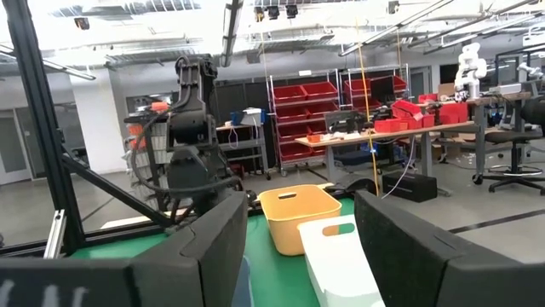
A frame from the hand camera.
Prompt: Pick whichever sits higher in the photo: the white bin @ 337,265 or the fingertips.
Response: In the photo, the fingertips appear higher than the white bin @ 337,265.

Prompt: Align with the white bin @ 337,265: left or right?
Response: I'd say right.

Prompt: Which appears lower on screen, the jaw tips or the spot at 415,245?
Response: In the shot, the spot at 415,245 appears lower than the jaw tips.

